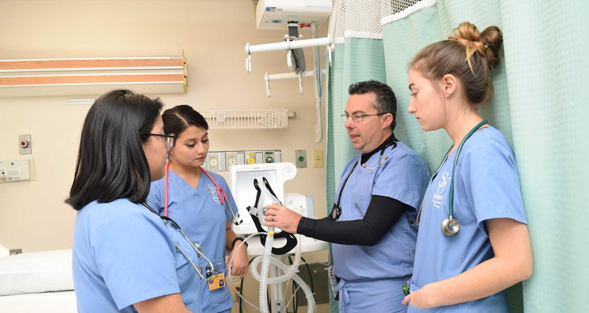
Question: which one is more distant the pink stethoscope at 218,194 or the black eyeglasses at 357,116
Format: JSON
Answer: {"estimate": "pink stethoscope"}

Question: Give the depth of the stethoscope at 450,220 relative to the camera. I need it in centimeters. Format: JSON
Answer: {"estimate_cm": 131}

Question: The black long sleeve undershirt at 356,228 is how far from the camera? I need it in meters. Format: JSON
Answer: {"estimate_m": 1.65}

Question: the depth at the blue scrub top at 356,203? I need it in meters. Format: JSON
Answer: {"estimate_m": 1.78}

